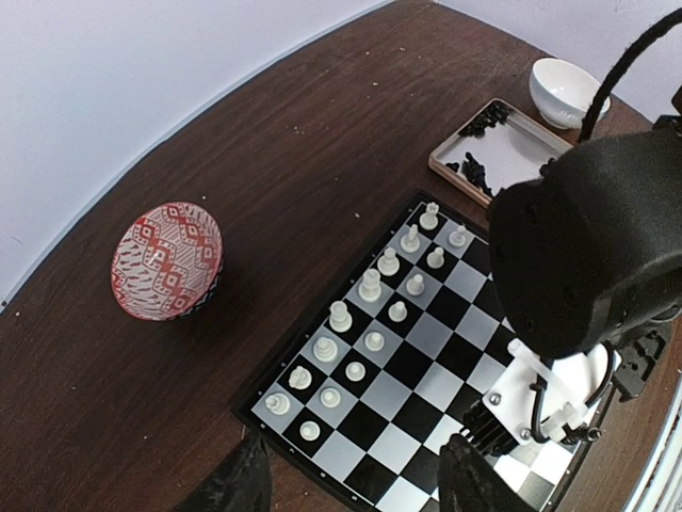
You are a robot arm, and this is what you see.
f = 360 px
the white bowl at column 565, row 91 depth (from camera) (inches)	16
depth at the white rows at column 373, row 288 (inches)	12
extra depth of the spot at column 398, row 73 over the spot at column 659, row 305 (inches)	15
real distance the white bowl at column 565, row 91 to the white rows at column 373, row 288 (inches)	17
